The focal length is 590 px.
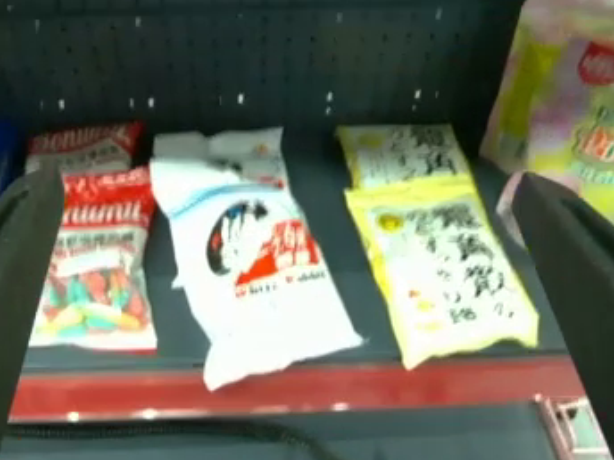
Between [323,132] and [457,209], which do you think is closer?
[457,209]

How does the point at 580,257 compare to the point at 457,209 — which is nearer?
the point at 580,257

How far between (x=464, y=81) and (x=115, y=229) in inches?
14.31

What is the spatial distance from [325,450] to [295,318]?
375 mm

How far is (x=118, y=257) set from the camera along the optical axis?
462mm

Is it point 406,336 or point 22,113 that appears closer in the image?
point 406,336

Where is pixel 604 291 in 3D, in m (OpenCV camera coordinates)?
(0.050, 0.010, 0.106)

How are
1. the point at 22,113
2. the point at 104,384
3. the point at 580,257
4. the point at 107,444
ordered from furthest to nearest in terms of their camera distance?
1. the point at 107,444
2. the point at 22,113
3. the point at 104,384
4. the point at 580,257

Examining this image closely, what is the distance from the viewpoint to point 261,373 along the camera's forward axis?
44.2 centimetres

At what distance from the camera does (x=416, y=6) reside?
0.525 meters

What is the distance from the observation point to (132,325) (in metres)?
0.446

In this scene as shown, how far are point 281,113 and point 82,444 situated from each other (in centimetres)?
48.1

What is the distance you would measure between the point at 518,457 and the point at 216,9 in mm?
654

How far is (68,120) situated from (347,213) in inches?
11.45

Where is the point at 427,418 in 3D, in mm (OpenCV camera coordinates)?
(155, 249, 801)

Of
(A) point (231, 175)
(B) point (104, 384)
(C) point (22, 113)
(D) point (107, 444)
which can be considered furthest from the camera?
(D) point (107, 444)

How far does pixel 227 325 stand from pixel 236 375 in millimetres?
38

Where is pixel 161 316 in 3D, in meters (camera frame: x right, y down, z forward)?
(-0.118, 0.070, 0.464)

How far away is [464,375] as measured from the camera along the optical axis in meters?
0.467

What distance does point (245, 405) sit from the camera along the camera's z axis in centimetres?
44.7

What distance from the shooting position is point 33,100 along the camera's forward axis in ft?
1.785

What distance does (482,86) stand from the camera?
59.8 cm

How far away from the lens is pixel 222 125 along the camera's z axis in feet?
1.954
